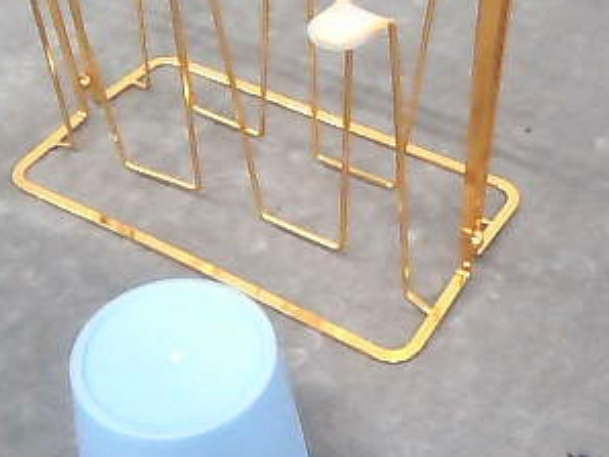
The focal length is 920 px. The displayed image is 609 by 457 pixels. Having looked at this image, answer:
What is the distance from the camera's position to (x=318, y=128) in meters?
0.496

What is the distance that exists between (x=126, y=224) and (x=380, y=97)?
162mm

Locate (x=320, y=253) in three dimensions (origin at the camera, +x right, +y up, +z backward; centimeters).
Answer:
(0.8, -1.1, -42.9)

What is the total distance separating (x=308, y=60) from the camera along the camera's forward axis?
542 millimetres

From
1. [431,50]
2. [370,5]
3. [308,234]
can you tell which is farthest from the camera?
[370,5]

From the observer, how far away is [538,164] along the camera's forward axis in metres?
0.470

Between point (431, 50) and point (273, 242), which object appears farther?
point (431, 50)

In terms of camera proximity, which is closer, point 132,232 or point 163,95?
point 132,232

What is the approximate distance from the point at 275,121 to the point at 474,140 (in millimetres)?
159

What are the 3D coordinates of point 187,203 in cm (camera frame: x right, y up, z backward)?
(-5.7, 1.2, -45.6)

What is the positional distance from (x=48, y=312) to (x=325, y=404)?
0.131 metres

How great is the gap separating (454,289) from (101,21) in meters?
0.296

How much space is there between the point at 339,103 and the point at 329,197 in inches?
3.07

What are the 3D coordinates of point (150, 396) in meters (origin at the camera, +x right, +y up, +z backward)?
(-0.040, -0.044, -0.242)

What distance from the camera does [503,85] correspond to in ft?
1.708

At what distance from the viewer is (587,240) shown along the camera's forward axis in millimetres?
431

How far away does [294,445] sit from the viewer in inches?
10.80

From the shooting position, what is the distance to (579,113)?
0.500m

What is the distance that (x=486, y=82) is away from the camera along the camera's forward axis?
13.72 inches

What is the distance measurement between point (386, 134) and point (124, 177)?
0.453 feet

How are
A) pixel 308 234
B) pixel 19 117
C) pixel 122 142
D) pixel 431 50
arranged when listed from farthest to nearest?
pixel 431 50 > pixel 19 117 > pixel 122 142 > pixel 308 234

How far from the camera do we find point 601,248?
426mm

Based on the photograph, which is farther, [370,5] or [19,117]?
[370,5]
